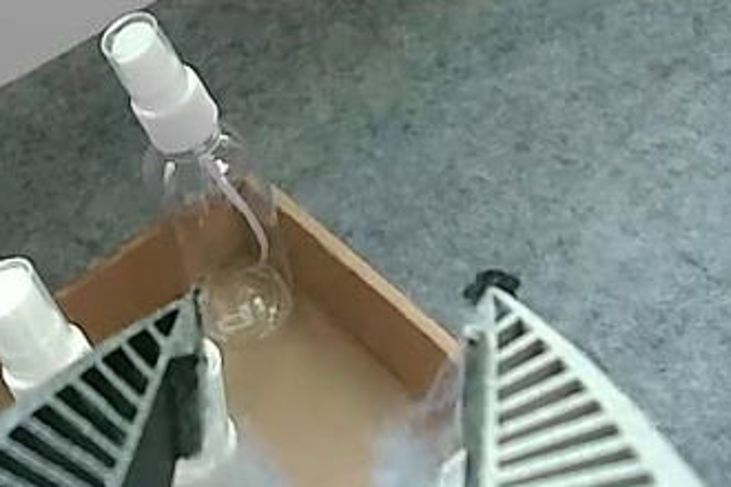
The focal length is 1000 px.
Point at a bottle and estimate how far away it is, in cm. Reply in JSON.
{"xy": [207, 182], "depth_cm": 31.8}
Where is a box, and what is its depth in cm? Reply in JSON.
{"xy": [357, 353], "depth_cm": 36.6}
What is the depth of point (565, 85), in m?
0.433
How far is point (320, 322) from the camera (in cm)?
37.7
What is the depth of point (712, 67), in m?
0.424
